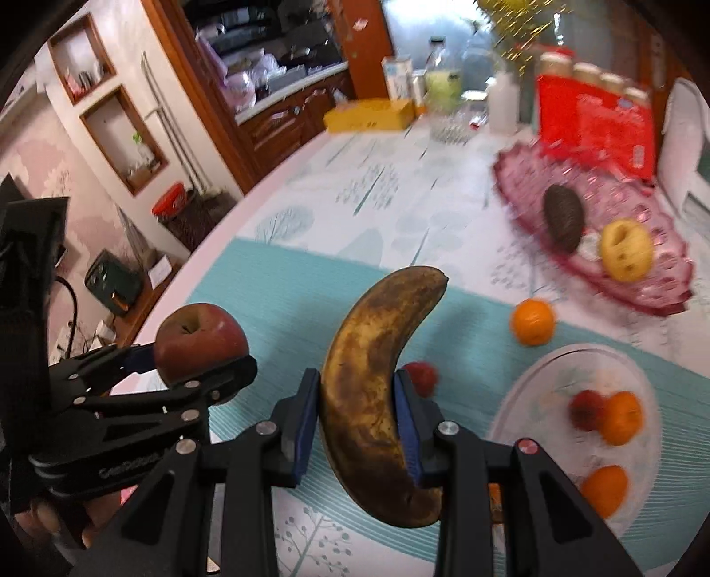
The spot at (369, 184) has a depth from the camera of 372mm.
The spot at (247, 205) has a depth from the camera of 432mm.
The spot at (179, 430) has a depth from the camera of 74mm.
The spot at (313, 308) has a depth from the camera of 274mm.
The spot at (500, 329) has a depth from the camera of 215mm.
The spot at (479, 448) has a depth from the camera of 64mm.
